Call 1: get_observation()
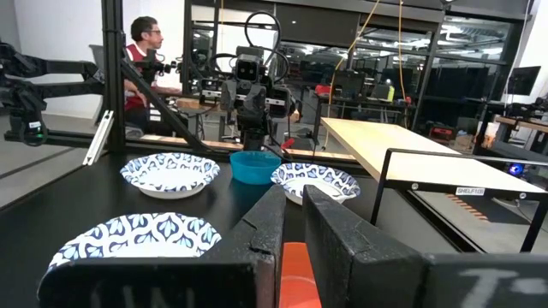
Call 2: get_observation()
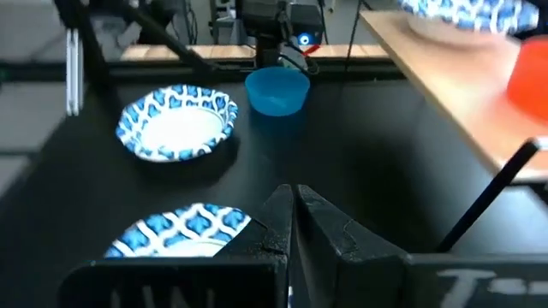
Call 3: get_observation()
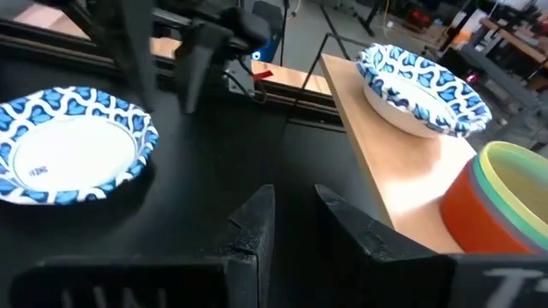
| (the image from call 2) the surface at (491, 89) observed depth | 0.3 m. |
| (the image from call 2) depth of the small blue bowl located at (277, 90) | 0.5 m. |
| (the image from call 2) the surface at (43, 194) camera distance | 0.4 m. |
